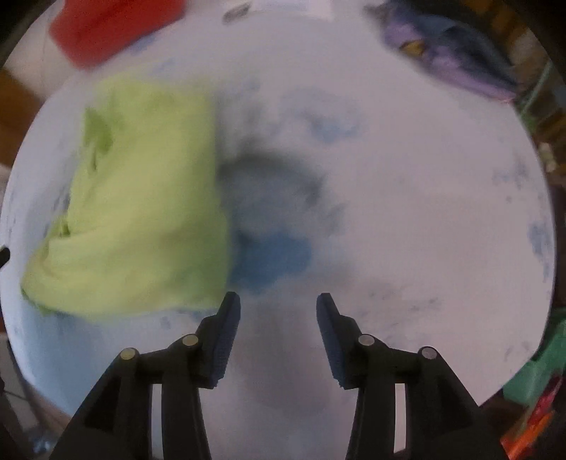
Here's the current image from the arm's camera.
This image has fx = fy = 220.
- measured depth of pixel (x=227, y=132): 20.1 cm
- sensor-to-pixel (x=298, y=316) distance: 16.9 cm
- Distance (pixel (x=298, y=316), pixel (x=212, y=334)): 10.1 cm
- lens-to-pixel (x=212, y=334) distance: 8.0 cm
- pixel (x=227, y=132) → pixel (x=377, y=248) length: 18.1 cm
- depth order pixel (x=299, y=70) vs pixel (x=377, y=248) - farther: Pixel (x=299, y=70)
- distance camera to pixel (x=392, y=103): 18.9 cm
